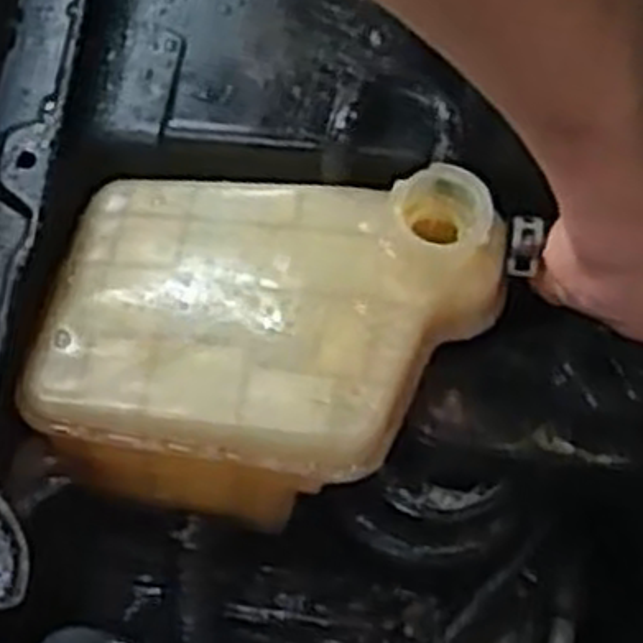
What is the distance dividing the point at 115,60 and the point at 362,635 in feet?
1.106

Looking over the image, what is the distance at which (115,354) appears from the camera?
18.84 inches

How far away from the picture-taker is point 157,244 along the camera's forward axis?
0.503 meters

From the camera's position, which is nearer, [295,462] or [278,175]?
[295,462]

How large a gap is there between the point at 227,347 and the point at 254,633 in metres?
0.227

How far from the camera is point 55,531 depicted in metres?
0.661

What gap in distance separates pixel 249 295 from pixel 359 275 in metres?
0.045

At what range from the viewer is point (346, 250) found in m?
0.495

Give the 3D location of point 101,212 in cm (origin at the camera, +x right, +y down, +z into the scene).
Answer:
(-9.4, -4.6, 51.0)

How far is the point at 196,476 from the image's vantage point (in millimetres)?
505

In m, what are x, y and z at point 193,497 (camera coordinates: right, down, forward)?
(-0.057, 0.078, 0.533)

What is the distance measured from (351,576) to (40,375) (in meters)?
0.262

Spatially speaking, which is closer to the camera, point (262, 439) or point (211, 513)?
point (262, 439)

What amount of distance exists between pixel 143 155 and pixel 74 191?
34mm

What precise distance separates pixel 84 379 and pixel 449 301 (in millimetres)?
149

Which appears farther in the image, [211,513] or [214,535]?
[214,535]

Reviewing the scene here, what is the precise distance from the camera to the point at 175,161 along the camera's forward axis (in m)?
0.521

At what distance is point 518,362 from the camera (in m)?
0.548

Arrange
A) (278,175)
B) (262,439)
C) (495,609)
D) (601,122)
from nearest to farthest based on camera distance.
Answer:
1. (601,122)
2. (262,439)
3. (278,175)
4. (495,609)

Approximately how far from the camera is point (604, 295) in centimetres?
43.9

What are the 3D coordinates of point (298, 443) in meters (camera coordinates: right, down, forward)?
(-0.009, 0.047, 0.463)

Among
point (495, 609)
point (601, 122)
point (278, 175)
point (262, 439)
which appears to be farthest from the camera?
point (495, 609)

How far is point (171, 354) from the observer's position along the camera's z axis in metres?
0.478
